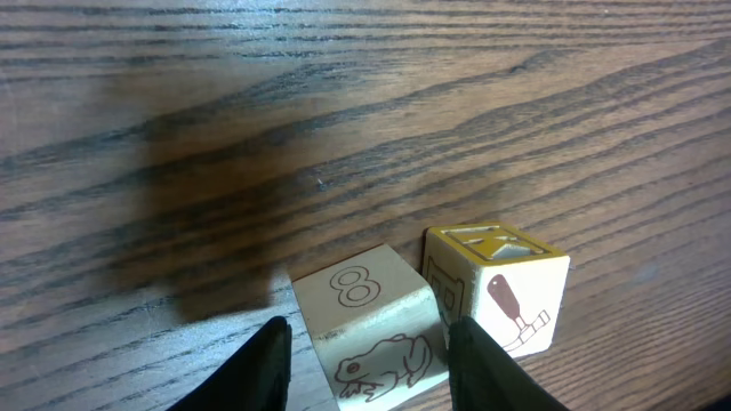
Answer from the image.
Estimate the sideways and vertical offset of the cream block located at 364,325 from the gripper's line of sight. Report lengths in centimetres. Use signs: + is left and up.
(-0.1, +0.9)
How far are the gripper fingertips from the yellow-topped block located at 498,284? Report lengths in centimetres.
3.7
